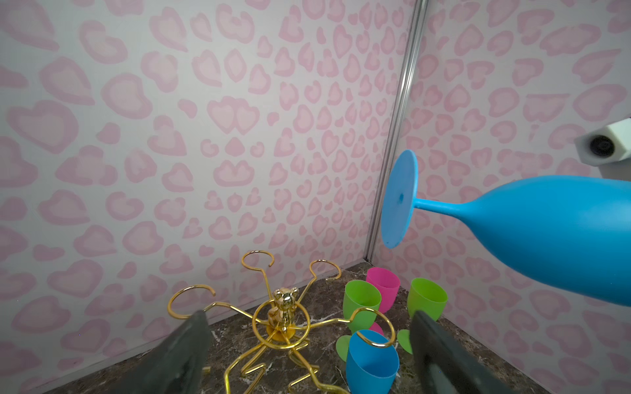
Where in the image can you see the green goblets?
(361, 299)

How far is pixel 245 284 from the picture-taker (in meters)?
0.66

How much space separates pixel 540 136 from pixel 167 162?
898 millimetres

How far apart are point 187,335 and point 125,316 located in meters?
0.58

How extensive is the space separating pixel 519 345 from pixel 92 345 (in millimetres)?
1076

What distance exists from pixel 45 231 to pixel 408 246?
0.99 metres

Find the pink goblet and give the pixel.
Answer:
(385, 286)

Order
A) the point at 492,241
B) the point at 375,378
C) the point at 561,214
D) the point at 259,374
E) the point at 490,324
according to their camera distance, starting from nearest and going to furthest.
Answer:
the point at 561,214
the point at 492,241
the point at 375,378
the point at 259,374
the point at 490,324

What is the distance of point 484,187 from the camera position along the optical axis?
0.66 m

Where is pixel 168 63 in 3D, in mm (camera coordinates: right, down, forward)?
(-264, -238, 421)

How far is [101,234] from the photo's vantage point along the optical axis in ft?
1.40

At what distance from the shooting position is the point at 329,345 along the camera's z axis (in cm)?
56.7

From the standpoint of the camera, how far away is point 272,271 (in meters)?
0.71

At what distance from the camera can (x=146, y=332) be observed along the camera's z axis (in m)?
0.53

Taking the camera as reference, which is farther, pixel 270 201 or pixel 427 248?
pixel 427 248

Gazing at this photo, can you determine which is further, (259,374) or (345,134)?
(345,134)

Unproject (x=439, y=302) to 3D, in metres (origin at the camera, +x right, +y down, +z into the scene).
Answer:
(0.306, 0.229, 0.510)

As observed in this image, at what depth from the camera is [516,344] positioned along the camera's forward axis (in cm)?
63.0

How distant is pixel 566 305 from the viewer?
0.55 m
